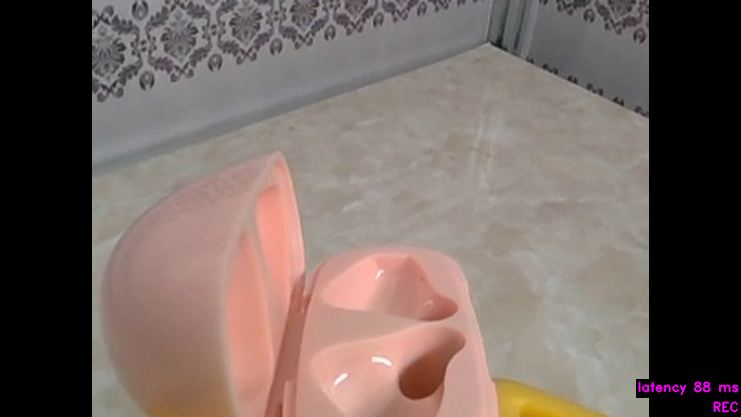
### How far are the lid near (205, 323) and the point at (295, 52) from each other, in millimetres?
584 mm

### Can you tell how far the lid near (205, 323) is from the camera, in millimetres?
65 mm

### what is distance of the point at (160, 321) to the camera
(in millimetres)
66 mm

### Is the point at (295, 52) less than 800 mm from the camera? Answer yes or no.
yes

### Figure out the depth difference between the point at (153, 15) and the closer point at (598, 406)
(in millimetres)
136 mm

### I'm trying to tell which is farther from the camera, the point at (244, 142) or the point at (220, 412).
the point at (244, 142)

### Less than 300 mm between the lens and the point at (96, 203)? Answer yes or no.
no

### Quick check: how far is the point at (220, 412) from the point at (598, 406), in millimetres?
352 mm

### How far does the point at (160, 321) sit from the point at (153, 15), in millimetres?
496 mm

